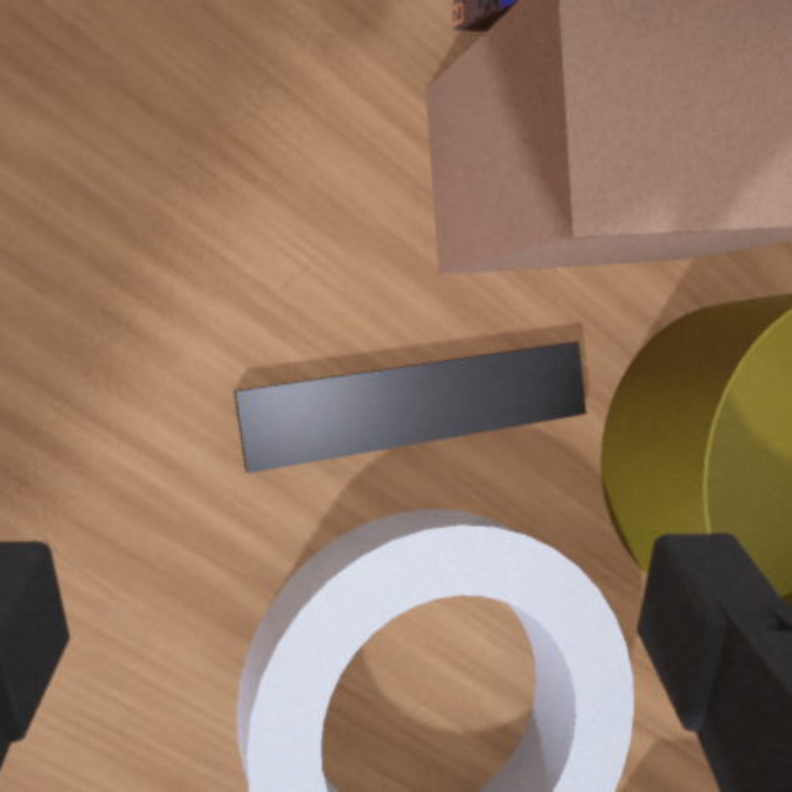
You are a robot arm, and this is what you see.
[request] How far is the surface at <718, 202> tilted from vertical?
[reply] ~90°
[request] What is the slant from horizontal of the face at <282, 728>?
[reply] ~0°
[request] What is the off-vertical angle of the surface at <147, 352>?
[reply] ~90°
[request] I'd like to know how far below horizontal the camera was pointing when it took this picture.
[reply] ~72°
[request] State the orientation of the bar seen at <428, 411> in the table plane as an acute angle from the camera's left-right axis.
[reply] ~8°
